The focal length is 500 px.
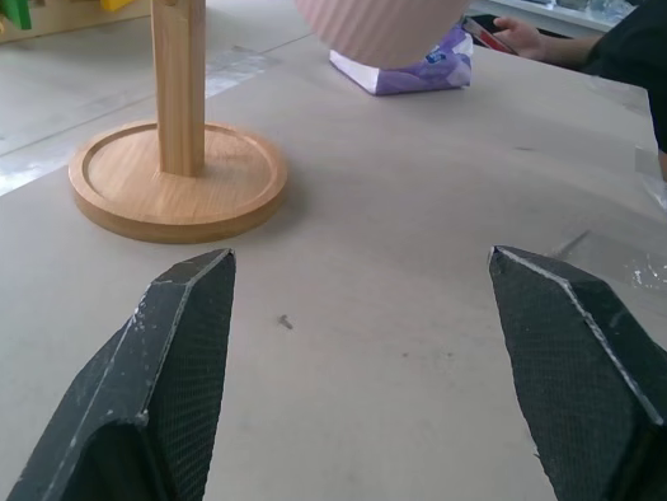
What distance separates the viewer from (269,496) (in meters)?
0.159

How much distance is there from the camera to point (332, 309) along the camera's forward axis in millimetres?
232

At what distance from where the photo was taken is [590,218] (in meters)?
0.337

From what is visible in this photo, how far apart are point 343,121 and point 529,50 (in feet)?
2.593

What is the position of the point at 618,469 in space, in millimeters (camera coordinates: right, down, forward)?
(35, 27, 64)

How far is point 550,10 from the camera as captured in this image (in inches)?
47.98

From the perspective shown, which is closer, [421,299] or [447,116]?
[421,299]

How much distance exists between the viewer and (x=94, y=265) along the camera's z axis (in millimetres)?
230

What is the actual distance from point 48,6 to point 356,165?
348 millimetres

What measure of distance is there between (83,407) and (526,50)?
3.724 feet

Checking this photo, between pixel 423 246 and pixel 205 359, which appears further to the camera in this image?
pixel 423 246

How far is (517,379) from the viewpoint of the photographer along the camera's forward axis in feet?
0.305

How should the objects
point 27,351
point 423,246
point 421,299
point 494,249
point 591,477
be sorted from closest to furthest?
point 591,477
point 494,249
point 27,351
point 421,299
point 423,246

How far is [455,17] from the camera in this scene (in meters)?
0.281

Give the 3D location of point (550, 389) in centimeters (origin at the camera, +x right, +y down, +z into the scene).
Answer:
(3.4, 2.2, 7.9)

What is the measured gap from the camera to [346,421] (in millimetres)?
185

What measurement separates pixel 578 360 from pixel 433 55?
439 mm

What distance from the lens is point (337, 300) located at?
0.777ft

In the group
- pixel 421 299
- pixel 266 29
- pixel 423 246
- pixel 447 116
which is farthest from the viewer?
pixel 266 29

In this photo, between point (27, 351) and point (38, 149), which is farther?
point (38, 149)

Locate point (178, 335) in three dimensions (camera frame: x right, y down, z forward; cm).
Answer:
(-2.1, 1.1, 6.7)

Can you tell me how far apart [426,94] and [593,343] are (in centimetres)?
45.2

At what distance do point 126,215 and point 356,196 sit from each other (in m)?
0.137
